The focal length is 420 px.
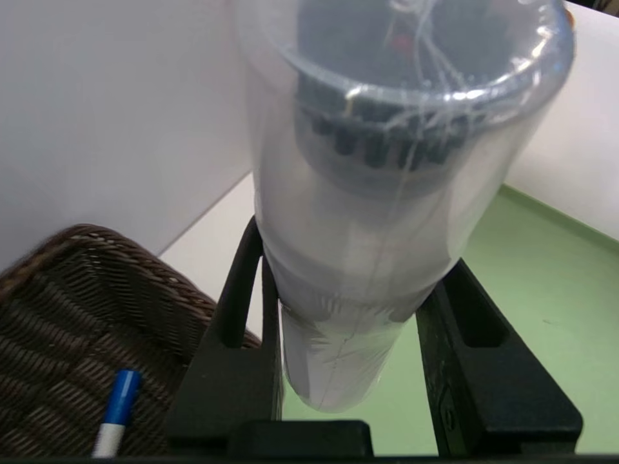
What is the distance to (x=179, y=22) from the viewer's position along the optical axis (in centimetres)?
29.0

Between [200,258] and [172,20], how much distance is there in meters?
0.210

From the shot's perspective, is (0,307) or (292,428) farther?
(0,307)

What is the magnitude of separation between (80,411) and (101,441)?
4.7 centimetres

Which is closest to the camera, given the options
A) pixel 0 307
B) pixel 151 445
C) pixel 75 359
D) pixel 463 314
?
pixel 463 314

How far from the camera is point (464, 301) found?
0.114 metres

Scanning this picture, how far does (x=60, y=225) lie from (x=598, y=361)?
0.427m

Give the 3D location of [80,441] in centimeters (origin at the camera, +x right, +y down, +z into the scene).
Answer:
(-17.4, 15.9, 31.2)

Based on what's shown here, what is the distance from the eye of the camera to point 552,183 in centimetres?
43.2

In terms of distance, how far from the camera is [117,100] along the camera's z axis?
0.922ft

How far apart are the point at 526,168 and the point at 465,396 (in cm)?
42.1

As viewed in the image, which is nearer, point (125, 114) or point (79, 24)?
point (79, 24)

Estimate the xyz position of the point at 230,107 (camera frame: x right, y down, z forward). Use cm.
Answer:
(-7.2, -11.3, 37.7)

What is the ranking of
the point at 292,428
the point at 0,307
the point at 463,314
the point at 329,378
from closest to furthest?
the point at 292,428
the point at 463,314
the point at 329,378
the point at 0,307

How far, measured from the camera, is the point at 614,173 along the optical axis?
43.5 cm

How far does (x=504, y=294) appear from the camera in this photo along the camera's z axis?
36.7cm

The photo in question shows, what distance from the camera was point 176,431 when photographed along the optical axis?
0.263 ft

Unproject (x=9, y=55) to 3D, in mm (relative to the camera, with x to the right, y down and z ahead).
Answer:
(-157, -92, 217)

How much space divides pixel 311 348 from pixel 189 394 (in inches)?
2.69

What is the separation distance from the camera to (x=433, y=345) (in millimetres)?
112

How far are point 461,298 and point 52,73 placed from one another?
0.825ft

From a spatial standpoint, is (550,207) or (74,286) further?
(550,207)

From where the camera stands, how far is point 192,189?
396mm
